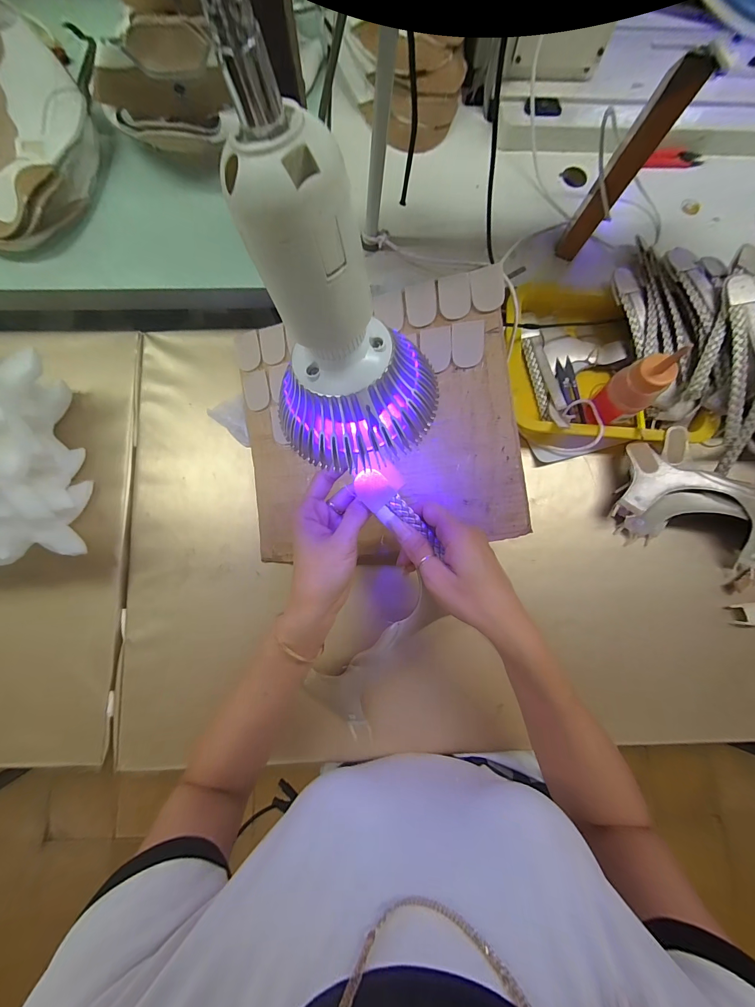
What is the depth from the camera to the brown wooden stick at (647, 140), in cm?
36.3
